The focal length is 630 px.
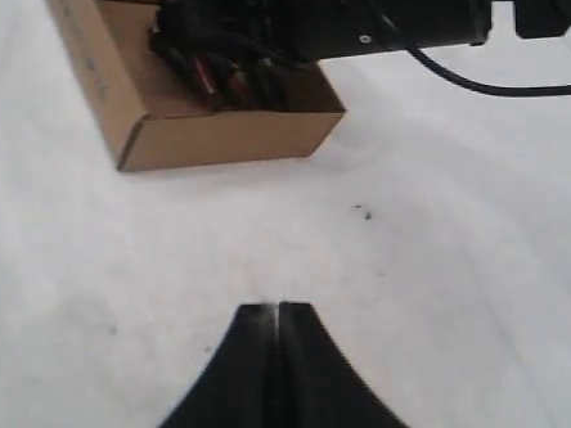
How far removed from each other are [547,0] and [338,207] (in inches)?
7.35

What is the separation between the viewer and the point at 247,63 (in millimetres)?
394

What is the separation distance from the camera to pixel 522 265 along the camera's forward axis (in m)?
0.486

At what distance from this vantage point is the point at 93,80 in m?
0.374

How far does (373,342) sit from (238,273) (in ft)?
0.298

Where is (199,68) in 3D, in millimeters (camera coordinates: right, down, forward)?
(-55, -93, 397)

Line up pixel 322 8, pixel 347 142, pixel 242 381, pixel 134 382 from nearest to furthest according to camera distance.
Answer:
pixel 242 381
pixel 134 382
pixel 322 8
pixel 347 142

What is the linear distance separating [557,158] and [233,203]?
0.356 metres

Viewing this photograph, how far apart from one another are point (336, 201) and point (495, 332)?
5.35 inches

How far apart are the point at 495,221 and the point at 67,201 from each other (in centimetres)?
32.7

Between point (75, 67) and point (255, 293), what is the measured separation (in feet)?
0.599

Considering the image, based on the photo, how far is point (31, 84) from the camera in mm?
369

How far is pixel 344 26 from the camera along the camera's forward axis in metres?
0.338

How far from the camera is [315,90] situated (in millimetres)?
432

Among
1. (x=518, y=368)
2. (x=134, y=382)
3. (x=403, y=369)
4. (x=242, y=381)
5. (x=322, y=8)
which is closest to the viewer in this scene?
(x=242, y=381)

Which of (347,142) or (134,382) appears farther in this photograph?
(347,142)

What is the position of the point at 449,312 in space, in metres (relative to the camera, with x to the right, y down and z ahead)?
(0.107, 0.064, 0.423)

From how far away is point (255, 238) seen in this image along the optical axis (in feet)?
1.255

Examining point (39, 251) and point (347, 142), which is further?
point (347, 142)

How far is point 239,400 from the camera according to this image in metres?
0.084

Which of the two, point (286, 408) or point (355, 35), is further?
point (355, 35)

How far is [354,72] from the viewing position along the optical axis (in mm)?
531

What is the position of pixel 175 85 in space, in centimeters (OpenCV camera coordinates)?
(-7.5, -8.8, 42.2)
